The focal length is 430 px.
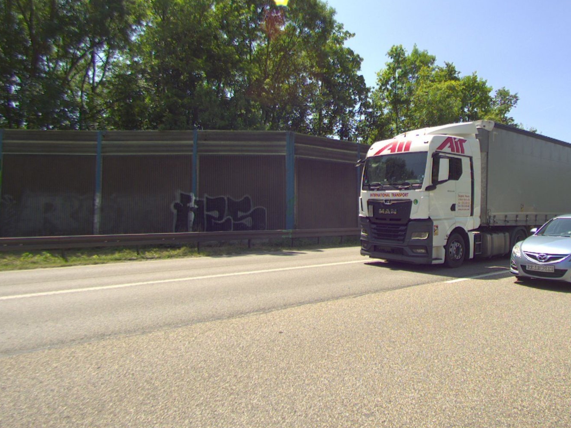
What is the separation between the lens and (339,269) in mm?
10828

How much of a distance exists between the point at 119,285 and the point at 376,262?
676 cm

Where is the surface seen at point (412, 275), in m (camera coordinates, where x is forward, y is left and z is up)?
(9.63, -2.94, -1.37)

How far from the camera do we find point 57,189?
740 inches

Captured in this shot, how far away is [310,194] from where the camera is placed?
19.2 meters

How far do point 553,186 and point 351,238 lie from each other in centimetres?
840

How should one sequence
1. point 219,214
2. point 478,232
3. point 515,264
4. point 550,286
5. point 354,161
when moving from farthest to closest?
point 354,161, point 219,214, point 478,232, point 515,264, point 550,286

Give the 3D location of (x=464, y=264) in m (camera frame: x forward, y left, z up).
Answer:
(11.52, -5.00, -1.35)

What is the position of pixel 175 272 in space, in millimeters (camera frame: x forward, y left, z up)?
(10356, 2549, -1325)

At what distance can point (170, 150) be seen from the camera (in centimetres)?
1884

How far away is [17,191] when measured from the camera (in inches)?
742

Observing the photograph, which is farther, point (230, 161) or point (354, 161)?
point (354, 161)

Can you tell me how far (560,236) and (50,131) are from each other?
19256 mm

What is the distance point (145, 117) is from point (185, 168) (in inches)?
117

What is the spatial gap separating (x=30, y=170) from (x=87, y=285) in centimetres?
1254

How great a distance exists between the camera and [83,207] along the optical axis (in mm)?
18765

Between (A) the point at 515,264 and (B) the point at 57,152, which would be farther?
(B) the point at 57,152

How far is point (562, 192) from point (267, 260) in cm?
1088

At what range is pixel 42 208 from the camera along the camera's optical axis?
18.8m

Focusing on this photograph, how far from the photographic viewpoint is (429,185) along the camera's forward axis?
10309mm

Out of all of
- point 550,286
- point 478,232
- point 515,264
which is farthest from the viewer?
point 478,232

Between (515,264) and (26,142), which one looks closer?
(515,264)

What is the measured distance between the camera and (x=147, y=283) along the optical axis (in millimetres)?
8830
